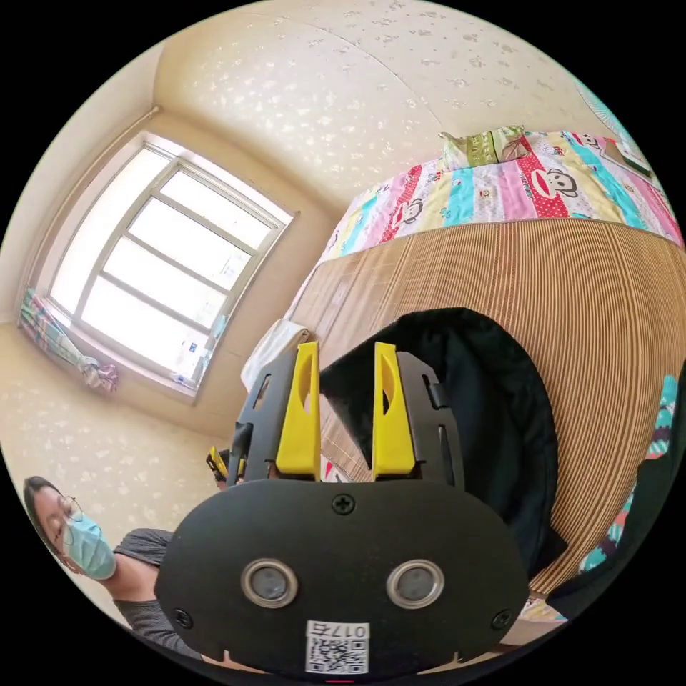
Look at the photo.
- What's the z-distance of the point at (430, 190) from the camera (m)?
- Approx. 0.855 metres
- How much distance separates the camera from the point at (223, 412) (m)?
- Approx. 1.910 metres
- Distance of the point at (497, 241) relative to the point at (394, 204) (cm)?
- Approx. 86.9 centimetres
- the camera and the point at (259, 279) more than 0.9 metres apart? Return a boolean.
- True
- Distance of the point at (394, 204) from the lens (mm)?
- Approx. 1080 millimetres
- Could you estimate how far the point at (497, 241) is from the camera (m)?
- Approx. 0.480 metres
